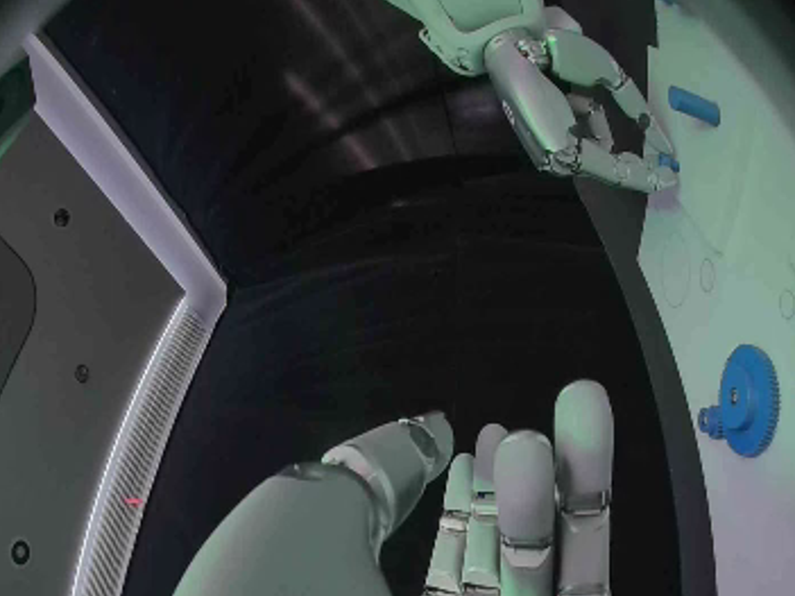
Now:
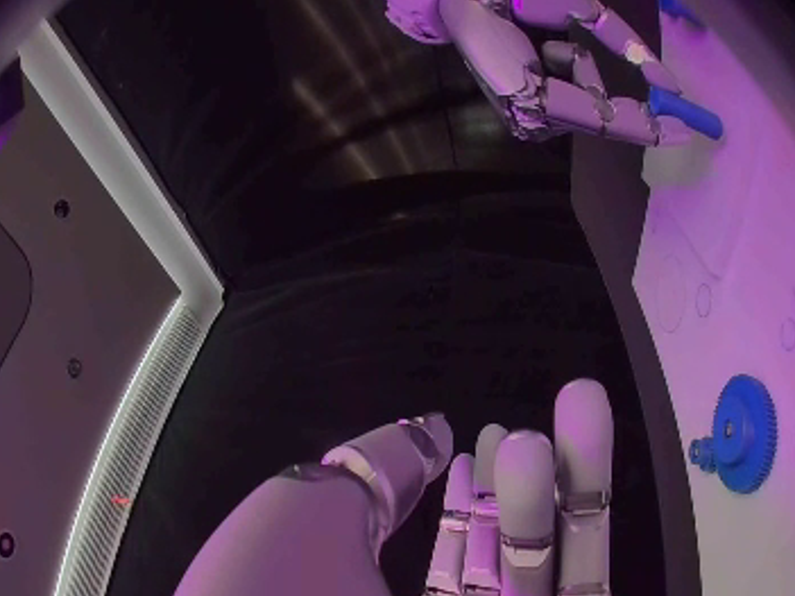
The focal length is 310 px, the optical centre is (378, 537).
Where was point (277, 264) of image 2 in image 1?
[279, 258]
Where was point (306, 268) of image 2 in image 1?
[309, 261]
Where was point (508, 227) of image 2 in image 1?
[510, 210]
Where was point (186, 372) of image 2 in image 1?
[193, 371]
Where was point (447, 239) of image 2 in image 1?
[449, 224]
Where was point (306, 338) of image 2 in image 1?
[312, 331]
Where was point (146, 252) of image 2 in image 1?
[147, 255]
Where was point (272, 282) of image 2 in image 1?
[276, 277]
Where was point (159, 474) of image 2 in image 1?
[170, 474]
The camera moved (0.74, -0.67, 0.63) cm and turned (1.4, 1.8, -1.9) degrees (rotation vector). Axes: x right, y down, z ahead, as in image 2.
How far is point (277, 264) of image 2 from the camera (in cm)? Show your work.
Match in image 1: (279, 258)
Lens distortion: too large to triangulate
Estimated depth ≈ 126.4 cm
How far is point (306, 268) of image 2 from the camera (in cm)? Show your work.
Match in image 1: (309, 261)
Lens distortion: too large to triangulate
Estimated depth ≈ 114.3 cm
